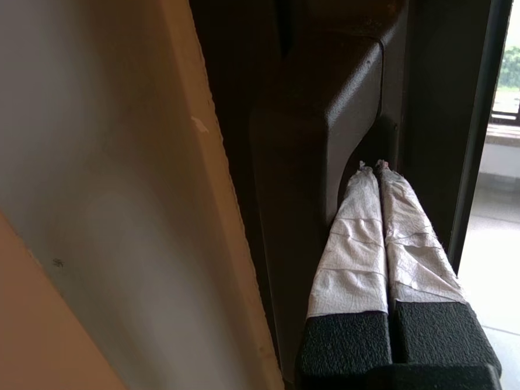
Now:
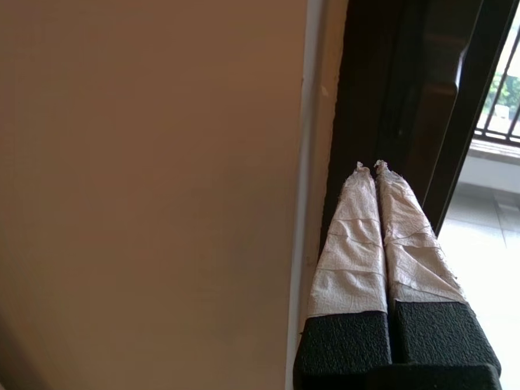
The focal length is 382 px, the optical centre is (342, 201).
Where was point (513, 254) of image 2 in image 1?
out of view
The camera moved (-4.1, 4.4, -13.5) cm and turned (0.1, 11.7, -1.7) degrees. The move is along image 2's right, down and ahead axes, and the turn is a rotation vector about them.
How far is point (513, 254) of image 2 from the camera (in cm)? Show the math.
Same point in image 1: out of view, so can't triangulate
Depth by eye ≈ 168.1 cm
